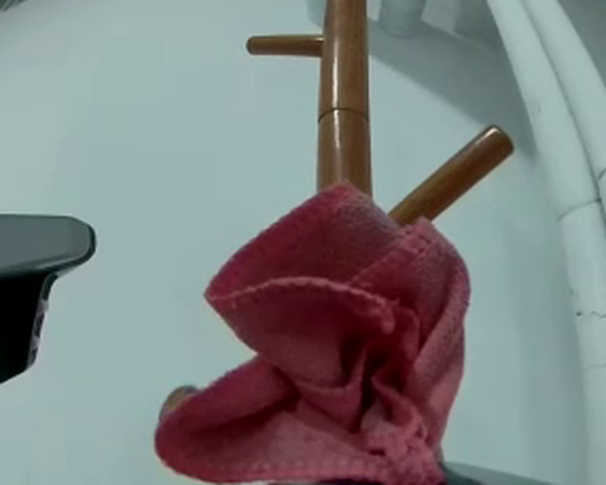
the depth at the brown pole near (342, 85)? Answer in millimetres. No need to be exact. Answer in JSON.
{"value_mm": 186}
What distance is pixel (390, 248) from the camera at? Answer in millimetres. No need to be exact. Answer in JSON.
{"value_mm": 99}
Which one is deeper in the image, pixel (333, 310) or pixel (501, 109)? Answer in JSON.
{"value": "pixel (501, 109)"}
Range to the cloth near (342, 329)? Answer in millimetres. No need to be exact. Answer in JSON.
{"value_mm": 96}
